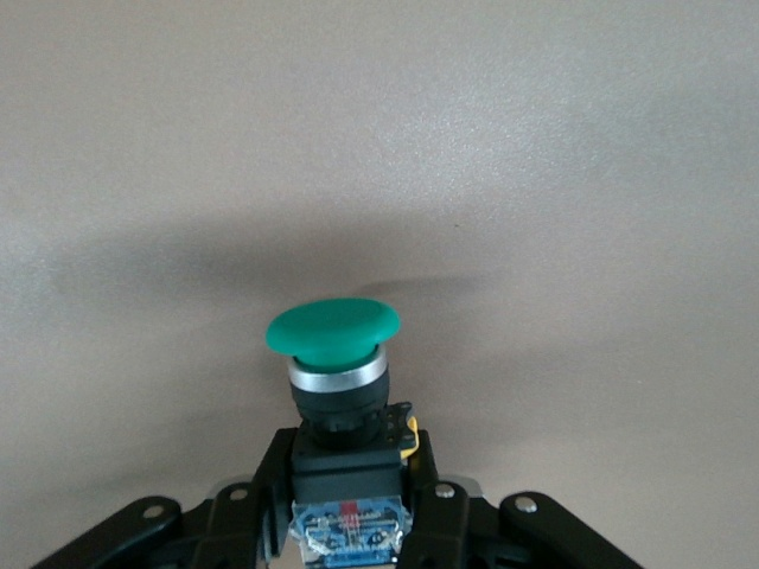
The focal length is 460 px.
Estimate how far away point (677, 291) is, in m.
0.167
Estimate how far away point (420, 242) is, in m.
0.164
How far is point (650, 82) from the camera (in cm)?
15.3
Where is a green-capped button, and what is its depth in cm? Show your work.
Location: (330, 334)
Endpoints: (271, 347), (399, 322)
Size in the image = √((399 − 271)² + (347 − 322)²) = 130 px
True size ≈ 3.9 cm
Distance = focal length × true size ÷ size in the image = 460 × 3.9 ÷ 130 = 13.8 cm
